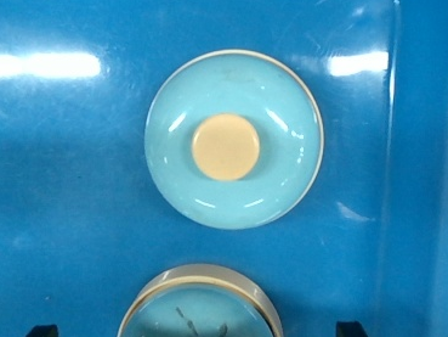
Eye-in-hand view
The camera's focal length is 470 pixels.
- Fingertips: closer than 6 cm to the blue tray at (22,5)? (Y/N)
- N.
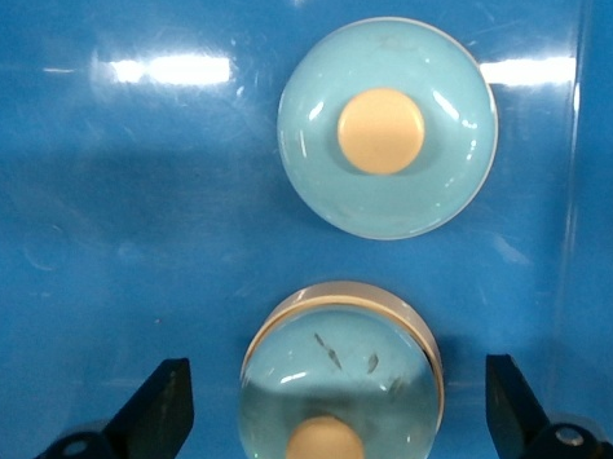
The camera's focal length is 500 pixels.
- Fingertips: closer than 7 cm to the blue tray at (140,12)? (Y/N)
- N.
